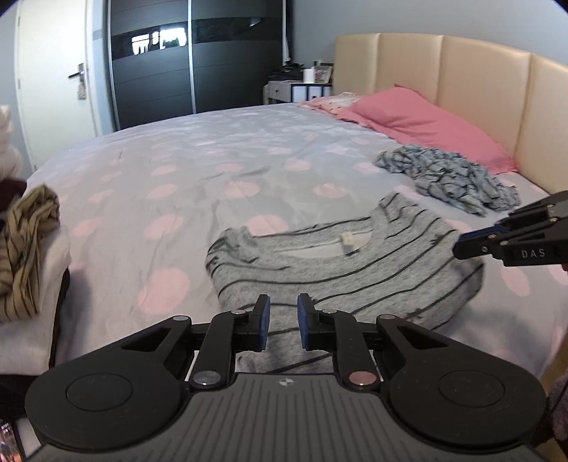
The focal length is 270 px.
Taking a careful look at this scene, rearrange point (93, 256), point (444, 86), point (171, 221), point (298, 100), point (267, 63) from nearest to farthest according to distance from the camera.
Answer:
point (93, 256)
point (171, 221)
point (444, 86)
point (298, 100)
point (267, 63)

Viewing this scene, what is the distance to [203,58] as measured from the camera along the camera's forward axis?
6.293 ft

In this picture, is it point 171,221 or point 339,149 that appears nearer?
point 171,221

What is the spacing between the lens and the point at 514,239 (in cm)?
16.0

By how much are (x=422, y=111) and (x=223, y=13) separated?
2064 mm

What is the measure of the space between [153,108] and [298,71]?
1327 millimetres

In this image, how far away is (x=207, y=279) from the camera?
31.8 centimetres

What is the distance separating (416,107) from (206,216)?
972mm

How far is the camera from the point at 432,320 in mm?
204

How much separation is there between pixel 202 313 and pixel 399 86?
1.380 meters

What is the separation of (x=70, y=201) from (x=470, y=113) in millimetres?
1493

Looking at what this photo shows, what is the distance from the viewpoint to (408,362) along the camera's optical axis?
0.062 m

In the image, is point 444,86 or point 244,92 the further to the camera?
point 244,92

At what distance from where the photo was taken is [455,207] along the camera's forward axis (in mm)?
491

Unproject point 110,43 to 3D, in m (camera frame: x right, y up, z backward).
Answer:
(-1.527, 1.690, -1.444)

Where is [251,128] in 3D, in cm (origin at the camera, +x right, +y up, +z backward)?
(-13.9, 43.4, -99.1)

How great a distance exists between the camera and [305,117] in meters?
1.190

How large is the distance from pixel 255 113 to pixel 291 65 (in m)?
1.238

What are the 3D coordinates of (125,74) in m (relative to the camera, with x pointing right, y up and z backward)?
(-1.419, 1.435, -1.693)

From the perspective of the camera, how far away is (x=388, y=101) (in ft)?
3.292

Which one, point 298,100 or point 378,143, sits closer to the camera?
point 378,143

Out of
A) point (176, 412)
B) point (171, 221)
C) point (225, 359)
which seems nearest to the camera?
point (176, 412)

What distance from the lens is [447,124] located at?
0.794 meters
